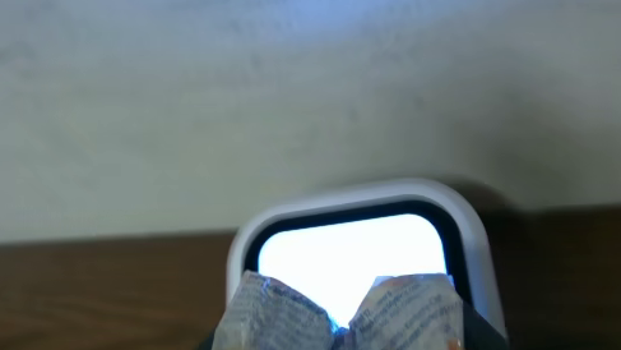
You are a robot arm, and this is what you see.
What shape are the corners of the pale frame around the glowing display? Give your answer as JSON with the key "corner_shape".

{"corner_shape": "rounded"}

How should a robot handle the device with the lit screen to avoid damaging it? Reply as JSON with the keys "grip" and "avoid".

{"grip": "hold gently by the outer frame", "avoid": "pressing or scratching the screen"}

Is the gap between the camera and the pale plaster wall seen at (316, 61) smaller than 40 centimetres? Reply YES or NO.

YES

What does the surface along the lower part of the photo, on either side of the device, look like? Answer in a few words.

Dark brown, wood-like surface

